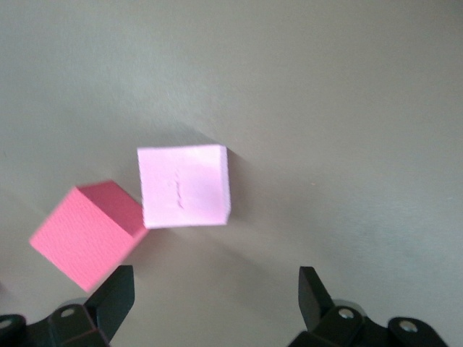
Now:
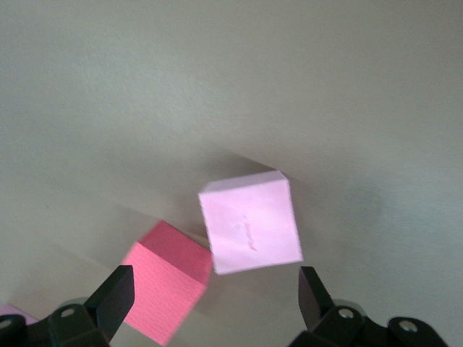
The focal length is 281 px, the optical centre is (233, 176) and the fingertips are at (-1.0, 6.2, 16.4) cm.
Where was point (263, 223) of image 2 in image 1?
[193, 184]
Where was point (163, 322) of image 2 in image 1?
[88, 268]
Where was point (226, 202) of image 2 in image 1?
[162, 160]
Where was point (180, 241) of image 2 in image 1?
[122, 198]
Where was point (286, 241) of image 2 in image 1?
[214, 205]
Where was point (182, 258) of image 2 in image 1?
[119, 212]
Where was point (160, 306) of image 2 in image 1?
[88, 251]
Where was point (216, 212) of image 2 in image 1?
[151, 168]
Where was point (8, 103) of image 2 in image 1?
out of view
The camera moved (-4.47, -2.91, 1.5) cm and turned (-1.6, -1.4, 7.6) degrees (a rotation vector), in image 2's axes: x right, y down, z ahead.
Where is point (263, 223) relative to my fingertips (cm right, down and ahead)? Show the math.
In image 1: (193, 184)
Lens distortion: small
Corrected for the turn = (193, 184) rotated by (1.6, 1.4, -7.6) degrees = (201, 181)
Shift in x = 201 - 263 = -62 px
Pixels from centre = 201 - 233 = -32 px
Depth = (focal length × move right - pixels from centre × move ahead) / shift = (281 × (-4.47) - (-32) × 1.5) / (-62) = (-1256.07 - (-48)) / (-62) = -1208.07 / (-62) = 19.5 cm
Right of the camera = (x - centre x) × depth / focal length = (263 - 233) × 19.5 / 281 = 2.1 cm
Down from the camera = (y - centre y) × depth / focal length = (223 - 176) × 19.5 / 281 = 3.3 cm
From the fingertips = (right, down, depth) - fingertips = (2.1, 3.3, 19.5) - (-1.0, 6.2, 16.4) = (3.1, -2.9, 3.1) cm
Would closing now pinch that exact spot? no
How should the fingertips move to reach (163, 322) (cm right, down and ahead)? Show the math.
In image 1: (88, 268)
Lens distortion: small
Corrected for the turn = (88, 268) rotated by (1.6, 1.4, -7.6) degrees = (110, 276)
Shift in x = 110 - 163 = -53 px
Pixels from centre = 110 - 233 = -123 px
Depth = (focal length × move right - pixels from centre × move ahead) / shift = (281 × (-4.47) - (-123) × 1.5) / (-53) = (-1256.07 - (-184.5)) / (-53) = -1071.57 / (-53) = 20.2 cm
Right of the camera ≈ -5.1 cm
Down from the camera ≈ 10.6 cm
From the fingertips = (right, down, depth) - fingertips = (-5.1, 10.6, 20.2) - (-1.0, 6.2, 16.4) = (-4.1, 4.4, 3.8) cm
Would closing now pinch that exact spot? no
